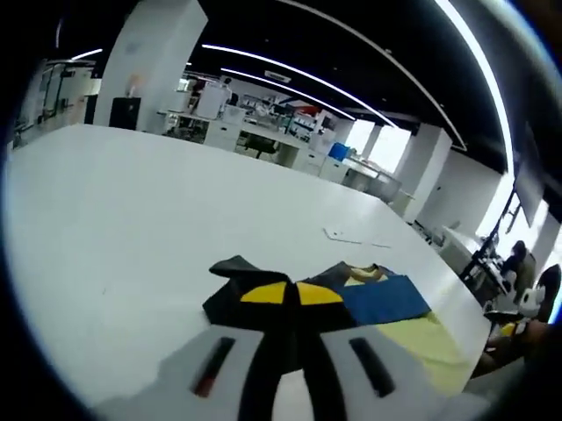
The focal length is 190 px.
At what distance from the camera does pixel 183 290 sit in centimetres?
21.6

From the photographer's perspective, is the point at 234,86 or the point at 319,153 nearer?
the point at 319,153

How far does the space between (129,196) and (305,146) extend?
96.37 inches

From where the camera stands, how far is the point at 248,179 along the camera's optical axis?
0.671 meters

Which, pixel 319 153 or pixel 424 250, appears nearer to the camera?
pixel 424 250

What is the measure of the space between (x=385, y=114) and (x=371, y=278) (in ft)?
20.049

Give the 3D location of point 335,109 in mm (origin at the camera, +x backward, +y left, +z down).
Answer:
(-5878, -1655, -3496)

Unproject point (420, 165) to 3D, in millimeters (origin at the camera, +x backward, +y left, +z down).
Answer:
(-3639, -3215, -1007)

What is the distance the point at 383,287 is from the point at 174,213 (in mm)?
503

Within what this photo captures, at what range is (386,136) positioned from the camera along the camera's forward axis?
18.016 feet

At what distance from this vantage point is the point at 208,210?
1.340 ft

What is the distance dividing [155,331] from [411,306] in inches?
19.47

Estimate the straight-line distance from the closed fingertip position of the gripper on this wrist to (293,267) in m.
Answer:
0.242

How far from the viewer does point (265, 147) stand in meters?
3.206

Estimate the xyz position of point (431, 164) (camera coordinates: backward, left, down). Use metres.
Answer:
(-3.436, -3.459, -1.018)

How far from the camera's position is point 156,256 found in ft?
0.789

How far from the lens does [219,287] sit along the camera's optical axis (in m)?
0.252

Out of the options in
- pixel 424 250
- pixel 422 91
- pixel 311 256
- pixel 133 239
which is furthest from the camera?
pixel 422 91

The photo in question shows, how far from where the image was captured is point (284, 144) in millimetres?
2871

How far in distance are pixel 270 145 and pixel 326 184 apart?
8.162ft

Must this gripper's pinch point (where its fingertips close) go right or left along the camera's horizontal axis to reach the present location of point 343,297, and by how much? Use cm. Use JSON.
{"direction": "right", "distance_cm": 10.4}

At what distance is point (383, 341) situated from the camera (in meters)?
0.049

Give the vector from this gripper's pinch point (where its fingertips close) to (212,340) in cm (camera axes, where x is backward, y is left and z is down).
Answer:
(7.1, 2.7, 0.2)

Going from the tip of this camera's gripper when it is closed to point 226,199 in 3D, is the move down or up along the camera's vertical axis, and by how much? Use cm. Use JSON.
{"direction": "up", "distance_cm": 6.9}

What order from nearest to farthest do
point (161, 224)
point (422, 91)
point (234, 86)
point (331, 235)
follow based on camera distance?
point (161, 224) → point (331, 235) → point (422, 91) → point (234, 86)

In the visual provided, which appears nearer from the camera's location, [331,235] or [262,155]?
[331,235]

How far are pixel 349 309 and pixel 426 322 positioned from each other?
9.50 inches
